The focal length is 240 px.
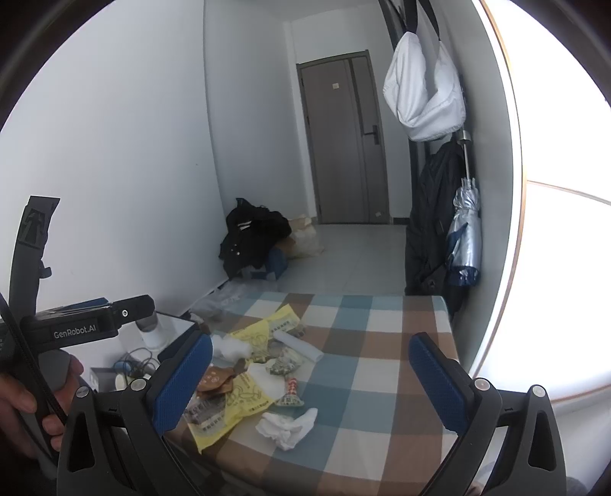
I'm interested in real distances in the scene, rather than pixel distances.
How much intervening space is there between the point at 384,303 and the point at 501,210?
29.1 centimetres

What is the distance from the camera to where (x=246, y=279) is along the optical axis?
53.78 inches

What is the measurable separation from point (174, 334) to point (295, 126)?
2.349 metres

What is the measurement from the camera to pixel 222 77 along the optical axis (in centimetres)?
121.5

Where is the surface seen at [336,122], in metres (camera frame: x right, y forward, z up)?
(0.279, 2.219, 1.558)

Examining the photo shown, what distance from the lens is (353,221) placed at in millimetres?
2657

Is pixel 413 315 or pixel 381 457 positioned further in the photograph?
pixel 413 315

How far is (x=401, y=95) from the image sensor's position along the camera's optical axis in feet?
1.332

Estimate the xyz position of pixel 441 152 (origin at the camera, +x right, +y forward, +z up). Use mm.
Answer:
(307, 445, 266)

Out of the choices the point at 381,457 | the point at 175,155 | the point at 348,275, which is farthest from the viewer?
the point at 348,275

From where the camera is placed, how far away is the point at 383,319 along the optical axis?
1.360 feet

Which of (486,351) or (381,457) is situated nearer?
(381,457)

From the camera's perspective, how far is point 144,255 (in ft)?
3.096

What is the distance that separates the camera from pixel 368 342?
36.8cm

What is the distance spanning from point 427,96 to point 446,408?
0.587 m

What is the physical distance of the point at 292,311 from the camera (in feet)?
1.455

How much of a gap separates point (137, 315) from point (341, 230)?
2.355 metres

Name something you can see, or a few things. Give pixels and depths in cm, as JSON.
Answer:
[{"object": "brown packet", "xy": [214, 381], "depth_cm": 30.7}]
